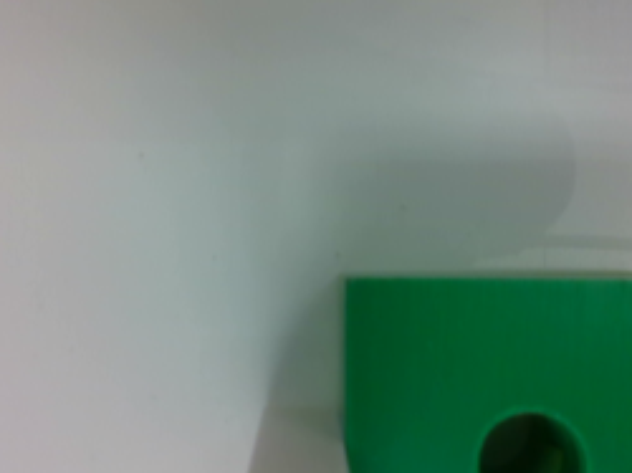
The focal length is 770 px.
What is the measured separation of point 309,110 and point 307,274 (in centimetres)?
3.3

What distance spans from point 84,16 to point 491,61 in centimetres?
8.1

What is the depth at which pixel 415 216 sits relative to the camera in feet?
0.507

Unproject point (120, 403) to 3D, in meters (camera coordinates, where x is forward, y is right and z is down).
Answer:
(0.153, -0.038, 0.033)

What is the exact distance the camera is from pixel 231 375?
15.4 cm

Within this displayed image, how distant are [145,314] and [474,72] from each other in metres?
0.081

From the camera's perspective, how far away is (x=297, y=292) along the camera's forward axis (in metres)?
0.154

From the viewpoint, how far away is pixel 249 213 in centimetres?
15.4

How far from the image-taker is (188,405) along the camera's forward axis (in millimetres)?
154

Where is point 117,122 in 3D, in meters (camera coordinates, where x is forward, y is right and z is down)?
(0.153, -0.039, -0.022)

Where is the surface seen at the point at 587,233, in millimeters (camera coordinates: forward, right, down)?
(155, 54, -1)

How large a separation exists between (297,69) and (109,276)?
5.5cm

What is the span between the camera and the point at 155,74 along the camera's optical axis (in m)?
0.153

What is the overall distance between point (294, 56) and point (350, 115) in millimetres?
16

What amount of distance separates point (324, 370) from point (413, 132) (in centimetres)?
5.0

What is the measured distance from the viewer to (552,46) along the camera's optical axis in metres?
0.155

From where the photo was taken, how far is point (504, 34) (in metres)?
0.154

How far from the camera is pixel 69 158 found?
0.153 meters
